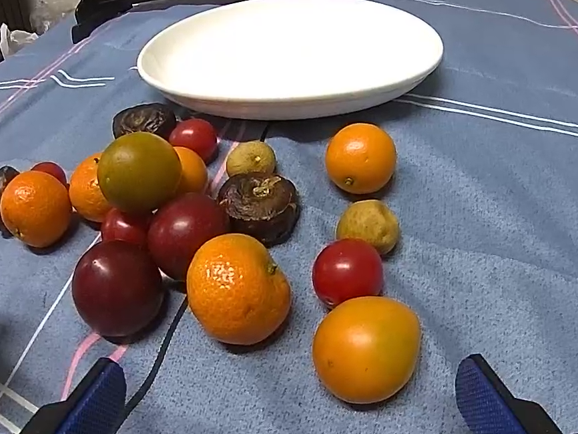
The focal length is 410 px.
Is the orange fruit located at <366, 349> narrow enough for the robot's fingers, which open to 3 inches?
yes
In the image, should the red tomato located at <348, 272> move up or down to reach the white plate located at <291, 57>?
up
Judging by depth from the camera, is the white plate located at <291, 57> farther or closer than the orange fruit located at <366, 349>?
farther
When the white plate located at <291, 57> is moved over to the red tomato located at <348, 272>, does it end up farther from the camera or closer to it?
closer
